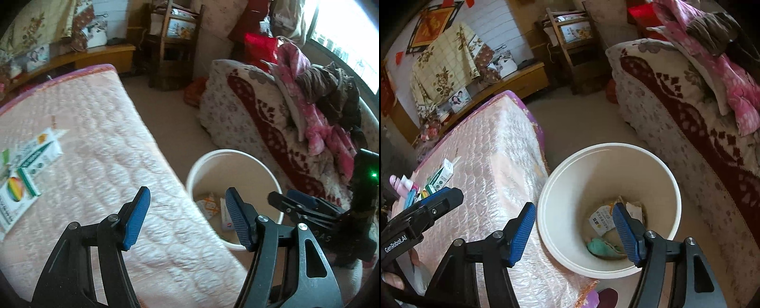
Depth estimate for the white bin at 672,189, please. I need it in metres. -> Looking through the camera, the white bin at 672,189 is about 0.212m away.
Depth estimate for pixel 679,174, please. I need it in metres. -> Looking through the camera, pixel 679,174 is about 0.470m away.
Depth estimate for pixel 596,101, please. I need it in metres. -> Looking through the camera, pixel 596,101 is about 1.100m away.
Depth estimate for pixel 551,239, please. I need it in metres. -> Looking through the camera, pixel 551,239 is about 0.237m away.
